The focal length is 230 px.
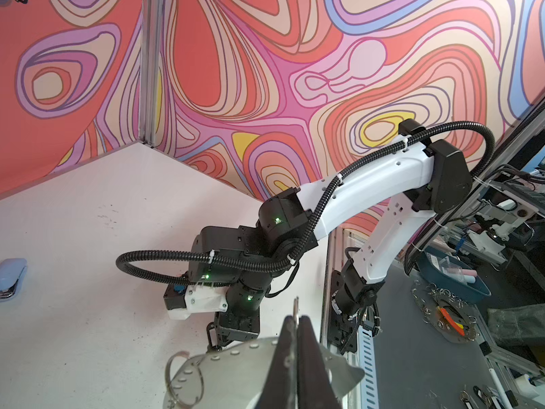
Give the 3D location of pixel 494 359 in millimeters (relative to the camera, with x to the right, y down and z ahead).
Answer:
(640, 418, 599)

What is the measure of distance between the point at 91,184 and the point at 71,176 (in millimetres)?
47

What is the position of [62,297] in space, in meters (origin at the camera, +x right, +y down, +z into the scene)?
(-0.347, 0.145, 0.422)

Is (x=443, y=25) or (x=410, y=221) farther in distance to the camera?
(x=443, y=25)

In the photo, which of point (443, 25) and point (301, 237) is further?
point (443, 25)

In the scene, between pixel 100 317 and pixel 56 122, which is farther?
pixel 56 122

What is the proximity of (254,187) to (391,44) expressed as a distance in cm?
57.4

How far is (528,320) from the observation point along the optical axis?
5.500 ft

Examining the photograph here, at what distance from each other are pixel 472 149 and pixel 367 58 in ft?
1.26

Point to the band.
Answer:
(235, 368)

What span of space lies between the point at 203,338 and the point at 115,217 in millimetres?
336

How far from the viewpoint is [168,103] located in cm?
79.5

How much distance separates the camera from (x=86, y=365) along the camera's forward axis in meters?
0.37

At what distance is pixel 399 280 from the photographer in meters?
0.72

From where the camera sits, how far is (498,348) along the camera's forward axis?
0.62 metres

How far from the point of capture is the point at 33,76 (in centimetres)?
50.9

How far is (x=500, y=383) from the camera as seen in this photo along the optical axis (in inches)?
21.58

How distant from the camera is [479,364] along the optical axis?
0.57m
